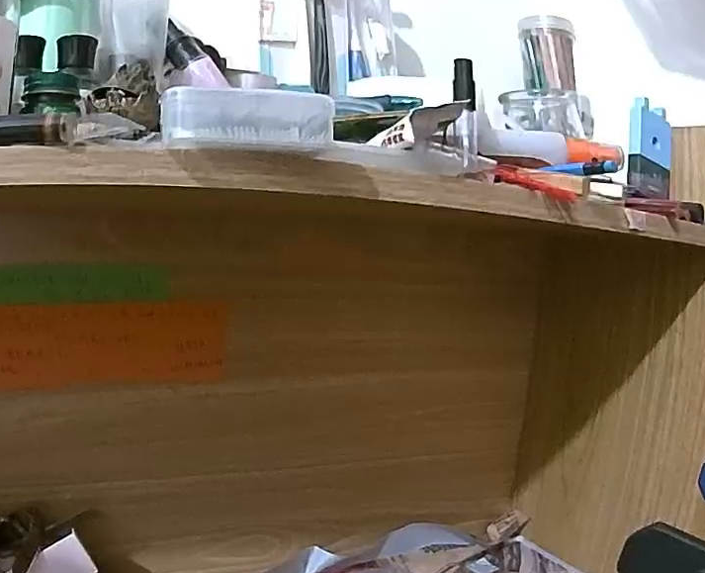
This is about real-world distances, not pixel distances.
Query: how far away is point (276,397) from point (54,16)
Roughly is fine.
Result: 0.33 meters
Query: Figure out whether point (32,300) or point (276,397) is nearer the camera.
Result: point (32,300)
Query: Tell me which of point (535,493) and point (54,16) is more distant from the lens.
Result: point (535,493)
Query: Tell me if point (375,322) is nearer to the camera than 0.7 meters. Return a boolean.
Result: true
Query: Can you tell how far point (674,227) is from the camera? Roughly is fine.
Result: 0.37 meters
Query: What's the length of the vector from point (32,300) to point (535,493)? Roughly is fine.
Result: 0.50 meters
